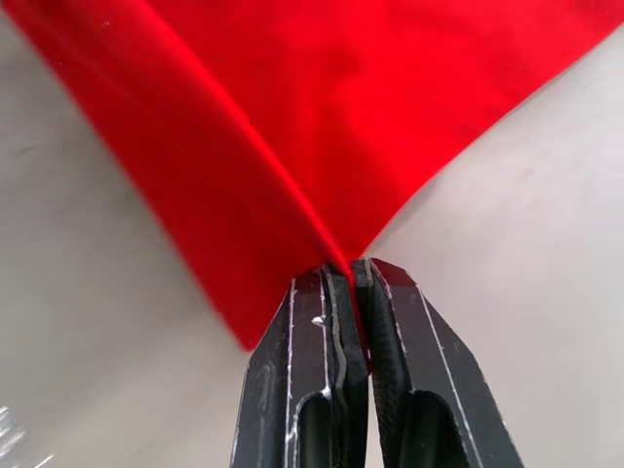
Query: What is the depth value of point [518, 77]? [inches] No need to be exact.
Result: Around 6 inches.
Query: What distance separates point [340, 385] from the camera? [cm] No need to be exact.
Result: It's about 6 centimetres away.
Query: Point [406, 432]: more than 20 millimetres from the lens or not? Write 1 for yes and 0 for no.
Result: 1
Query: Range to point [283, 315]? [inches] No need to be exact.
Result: It's roughly 3 inches from the lens.
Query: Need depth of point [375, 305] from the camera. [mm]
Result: The depth is 75 millimetres.
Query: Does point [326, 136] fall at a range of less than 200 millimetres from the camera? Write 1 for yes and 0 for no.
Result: 1
